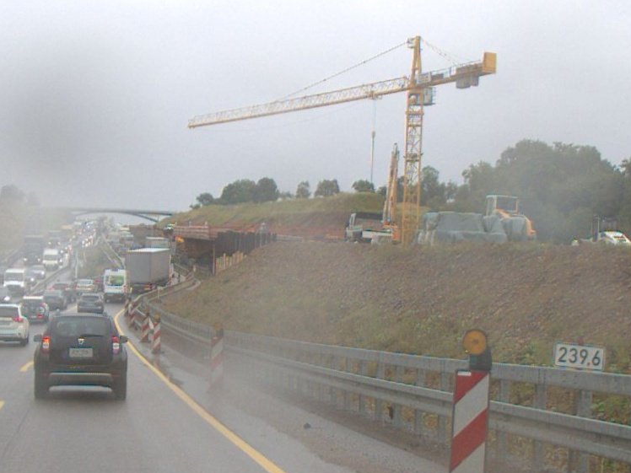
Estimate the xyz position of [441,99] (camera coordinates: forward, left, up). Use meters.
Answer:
(10.76, -0.95, 0.99)

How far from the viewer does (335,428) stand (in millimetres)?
10721

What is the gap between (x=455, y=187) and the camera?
425 inches

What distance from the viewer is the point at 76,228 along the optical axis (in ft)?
82.0

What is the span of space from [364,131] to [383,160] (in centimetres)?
27

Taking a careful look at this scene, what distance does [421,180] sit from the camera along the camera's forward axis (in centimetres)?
1082

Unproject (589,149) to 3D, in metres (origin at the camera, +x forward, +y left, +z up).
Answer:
(10.72, -2.04, 0.62)

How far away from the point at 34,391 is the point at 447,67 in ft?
52.2

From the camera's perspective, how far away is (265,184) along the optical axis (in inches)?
1190

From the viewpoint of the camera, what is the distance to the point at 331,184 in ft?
35.7

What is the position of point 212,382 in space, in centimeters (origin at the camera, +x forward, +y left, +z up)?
(2981, 226, -306)

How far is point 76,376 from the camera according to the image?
2498 centimetres

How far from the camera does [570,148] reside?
10810mm

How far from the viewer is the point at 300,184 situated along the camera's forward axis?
30297mm
